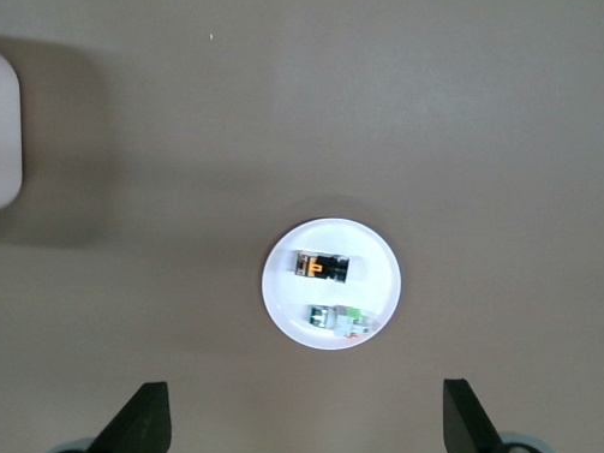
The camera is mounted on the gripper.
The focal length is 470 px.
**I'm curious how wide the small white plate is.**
approximately 18.5 cm

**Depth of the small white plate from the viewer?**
approximately 63.6 cm

